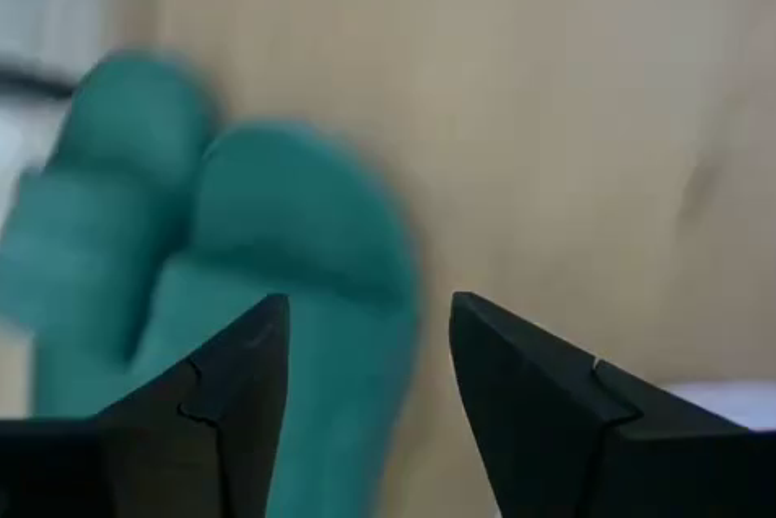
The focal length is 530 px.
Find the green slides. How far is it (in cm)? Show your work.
Pixel: (225, 241)
Edges: (16, 197), (411, 371)
Apparent span = sqrt((411 - 16)^2 + (371 - 197)^2) = 432 px
True span: about 17.2 cm
Distance = focal length * true span / apparent span = 530 * 17.2 / 432 = 21.1 cm
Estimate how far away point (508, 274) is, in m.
0.184
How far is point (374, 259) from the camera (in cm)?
18.9
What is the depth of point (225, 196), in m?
0.212
